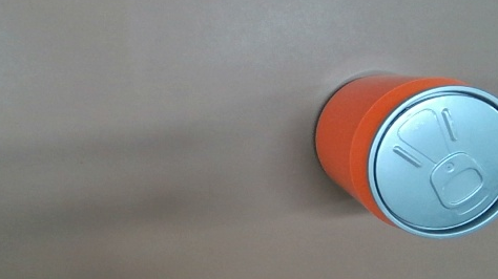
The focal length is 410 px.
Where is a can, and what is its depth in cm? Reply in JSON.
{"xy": [427, 149], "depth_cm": 42.3}
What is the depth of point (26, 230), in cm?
66.1
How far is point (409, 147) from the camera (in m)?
0.422
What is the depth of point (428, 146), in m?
0.422
